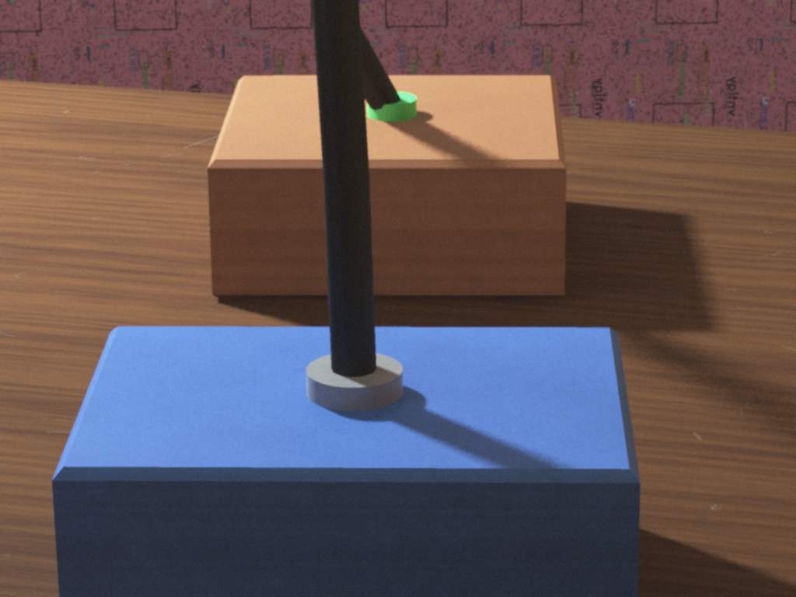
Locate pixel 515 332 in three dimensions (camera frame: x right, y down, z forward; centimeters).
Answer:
(2.5, 0.7, 52.4)

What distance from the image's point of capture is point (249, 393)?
0.49m

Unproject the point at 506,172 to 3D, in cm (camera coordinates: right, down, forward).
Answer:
(2.9, -3.4, 66.2)

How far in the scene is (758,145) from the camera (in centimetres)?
81.4

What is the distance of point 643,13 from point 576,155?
2.77 metres

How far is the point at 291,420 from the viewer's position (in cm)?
48.0

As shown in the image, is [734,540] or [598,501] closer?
[598,501]

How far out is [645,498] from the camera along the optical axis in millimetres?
553

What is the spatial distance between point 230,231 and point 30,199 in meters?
0.12

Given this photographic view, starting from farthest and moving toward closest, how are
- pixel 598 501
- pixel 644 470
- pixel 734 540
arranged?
1. pixel 644 470
2. pixel 734 540
3. pixel 598 501

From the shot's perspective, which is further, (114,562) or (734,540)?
(734,540)

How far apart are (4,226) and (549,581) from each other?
325 mm

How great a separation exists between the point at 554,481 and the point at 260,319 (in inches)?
8.69

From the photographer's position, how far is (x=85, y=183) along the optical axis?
78.1 centimetres

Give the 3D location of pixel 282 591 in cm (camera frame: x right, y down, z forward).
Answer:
(-2.2, 5.6, 46.5)

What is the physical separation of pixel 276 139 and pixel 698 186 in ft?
0.52

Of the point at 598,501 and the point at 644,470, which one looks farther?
the point at 644,470

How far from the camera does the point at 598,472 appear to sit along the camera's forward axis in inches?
17.96

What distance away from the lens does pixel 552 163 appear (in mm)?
662

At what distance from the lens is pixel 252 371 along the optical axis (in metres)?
0.50

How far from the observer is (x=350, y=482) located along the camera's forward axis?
457 mm

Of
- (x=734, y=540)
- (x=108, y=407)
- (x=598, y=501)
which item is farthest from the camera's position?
(x=734, y=540)

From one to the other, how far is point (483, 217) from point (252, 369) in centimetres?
17.4
